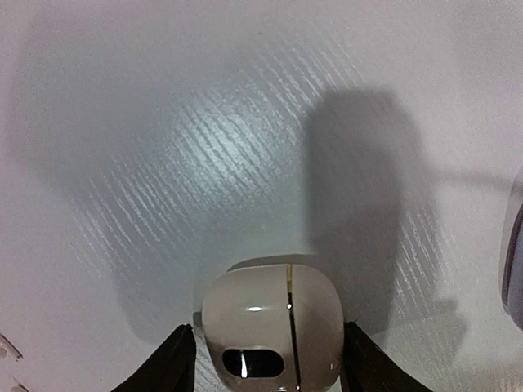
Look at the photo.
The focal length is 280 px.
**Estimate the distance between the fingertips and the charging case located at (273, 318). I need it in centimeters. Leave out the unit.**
2.4

